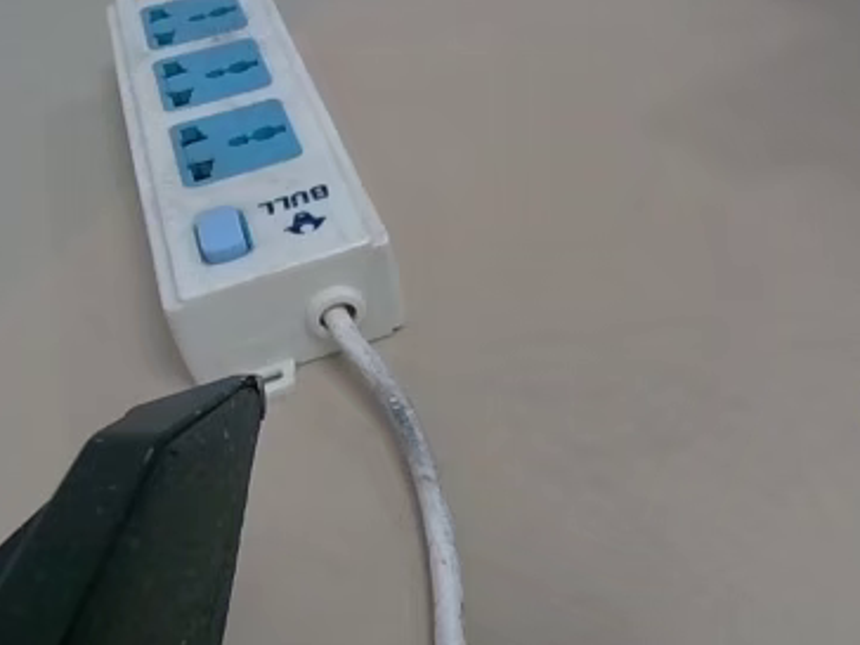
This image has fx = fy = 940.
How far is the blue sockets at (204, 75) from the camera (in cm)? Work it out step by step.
Real size ≈ 3.2 cm
Opposite edges: (158, 88), (263, 60)
Size in the image = sqrt((263 - 158)^2 + (88 - 60)^2) = 109 px
Depth = focal length * real size / size in the image = 940 * 3.2 / 109 = 27.6 cm
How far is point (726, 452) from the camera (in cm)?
21.3
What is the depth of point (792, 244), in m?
0.257
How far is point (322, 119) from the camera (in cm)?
25.7
